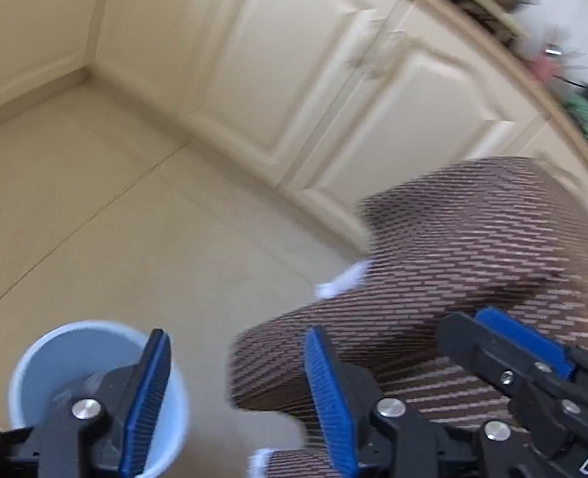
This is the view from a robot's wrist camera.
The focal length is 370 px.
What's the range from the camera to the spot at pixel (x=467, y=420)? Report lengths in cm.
26.0cm.
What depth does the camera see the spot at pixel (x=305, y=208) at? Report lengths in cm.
112.6cm.
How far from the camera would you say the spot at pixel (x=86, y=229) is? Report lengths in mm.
816mm.
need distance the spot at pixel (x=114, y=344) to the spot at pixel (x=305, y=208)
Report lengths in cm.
74.0cm.
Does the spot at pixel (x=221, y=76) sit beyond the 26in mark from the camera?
Yes.
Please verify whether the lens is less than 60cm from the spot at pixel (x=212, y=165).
No.
